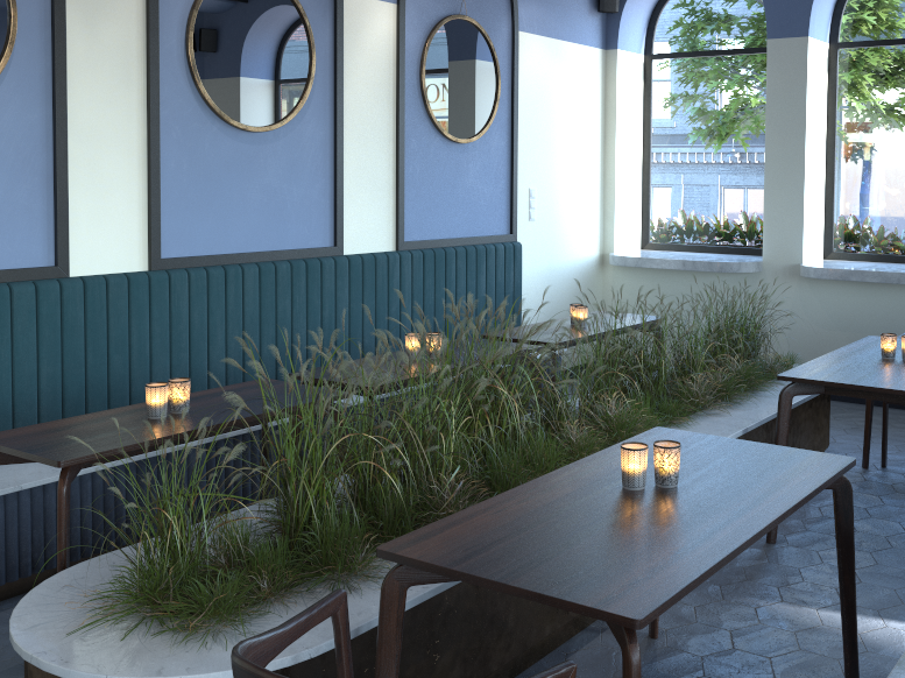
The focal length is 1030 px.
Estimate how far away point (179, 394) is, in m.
3.71
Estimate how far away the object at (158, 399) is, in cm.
366.5
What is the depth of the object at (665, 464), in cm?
292.2
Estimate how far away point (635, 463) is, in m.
2.86
